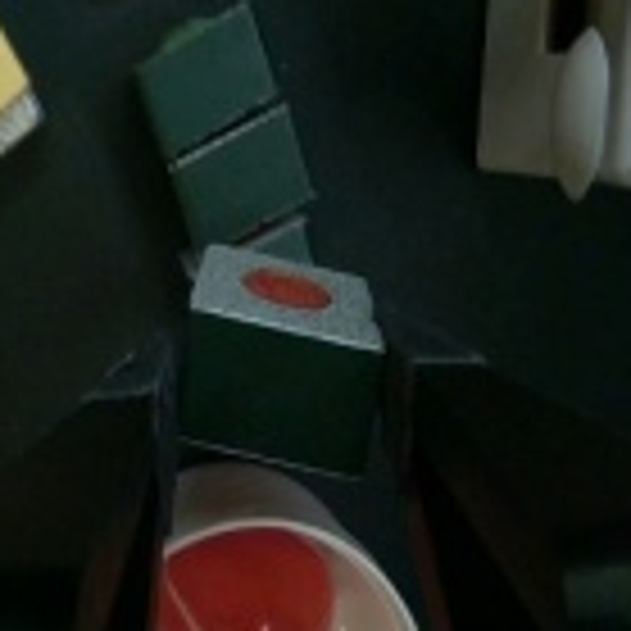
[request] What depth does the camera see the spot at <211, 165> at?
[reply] about 19.5 centimeters
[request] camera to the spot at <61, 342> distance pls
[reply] about 22.4 centimeters
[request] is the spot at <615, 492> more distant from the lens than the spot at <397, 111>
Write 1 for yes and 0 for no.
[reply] 0
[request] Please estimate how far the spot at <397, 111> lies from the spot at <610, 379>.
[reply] about 11.4 centimeters
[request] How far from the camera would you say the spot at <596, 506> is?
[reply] about 8.2 centimeters
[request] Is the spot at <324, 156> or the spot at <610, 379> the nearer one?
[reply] the spot at <324, 156>
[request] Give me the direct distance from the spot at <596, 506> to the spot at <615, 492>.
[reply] about 0.4 centimeters
